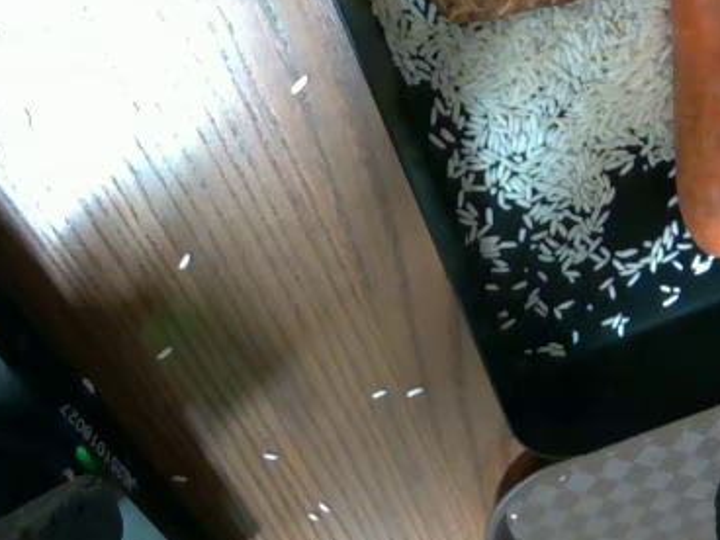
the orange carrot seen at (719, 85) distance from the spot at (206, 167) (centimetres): 15.4
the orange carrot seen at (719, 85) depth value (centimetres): 17.0
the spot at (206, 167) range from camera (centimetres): 20.6
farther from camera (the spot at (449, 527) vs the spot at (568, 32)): spot at (449, 527)
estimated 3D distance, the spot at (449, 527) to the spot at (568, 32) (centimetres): 22.8
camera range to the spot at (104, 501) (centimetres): 9.5
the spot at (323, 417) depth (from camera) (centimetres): 26.1
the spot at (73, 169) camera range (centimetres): 20.5
